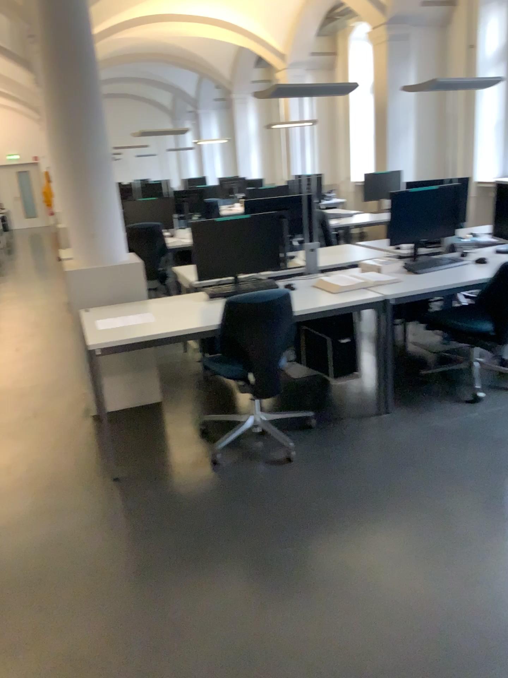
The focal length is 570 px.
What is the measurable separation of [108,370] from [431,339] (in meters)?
2.28

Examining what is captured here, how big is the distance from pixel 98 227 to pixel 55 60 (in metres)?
0.96

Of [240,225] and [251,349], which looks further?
[240,225]

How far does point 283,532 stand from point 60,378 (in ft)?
8.41

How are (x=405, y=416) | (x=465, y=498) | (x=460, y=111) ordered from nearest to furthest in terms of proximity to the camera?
1. (x=465, y=498)
2. (x=405, y=416)
3. (x=460, y=111)

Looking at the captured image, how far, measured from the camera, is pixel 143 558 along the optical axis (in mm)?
2266

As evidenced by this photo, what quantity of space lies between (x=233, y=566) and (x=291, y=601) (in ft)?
0.95

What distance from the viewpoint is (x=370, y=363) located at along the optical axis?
337 centimetres

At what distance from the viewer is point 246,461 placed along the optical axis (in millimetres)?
2949

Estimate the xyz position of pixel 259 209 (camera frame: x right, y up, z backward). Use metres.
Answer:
(0.05, 0.89, -4.11)

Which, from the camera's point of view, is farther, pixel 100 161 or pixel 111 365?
pixel 111 365

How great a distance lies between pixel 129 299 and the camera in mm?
3545

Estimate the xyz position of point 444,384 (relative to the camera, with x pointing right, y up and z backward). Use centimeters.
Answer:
(126, -34, -371)

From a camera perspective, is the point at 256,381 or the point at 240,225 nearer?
the point at 256,381

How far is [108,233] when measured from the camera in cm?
357

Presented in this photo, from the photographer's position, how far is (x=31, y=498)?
9.04 feet

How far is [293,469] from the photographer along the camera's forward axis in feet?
9.34

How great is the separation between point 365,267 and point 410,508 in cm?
183

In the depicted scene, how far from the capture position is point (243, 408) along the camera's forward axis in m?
3.02

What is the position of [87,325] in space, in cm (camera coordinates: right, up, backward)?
(-87, 3, -297)

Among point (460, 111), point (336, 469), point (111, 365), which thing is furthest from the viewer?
point (460, 111)

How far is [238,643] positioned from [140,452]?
1460mm

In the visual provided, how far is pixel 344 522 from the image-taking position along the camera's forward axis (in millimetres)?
2398
